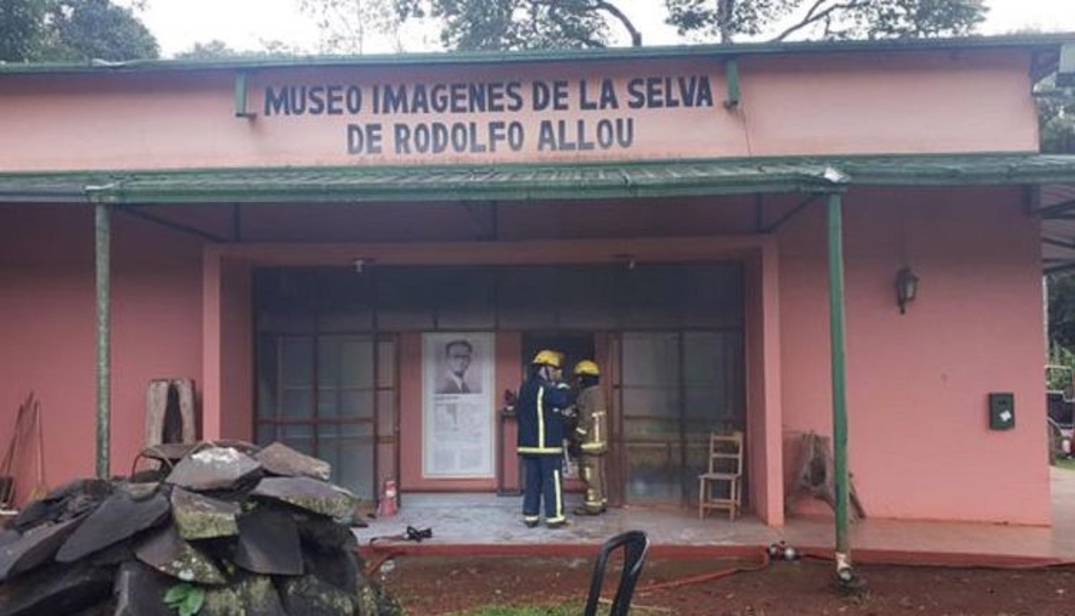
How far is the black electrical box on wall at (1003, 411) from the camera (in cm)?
844.5
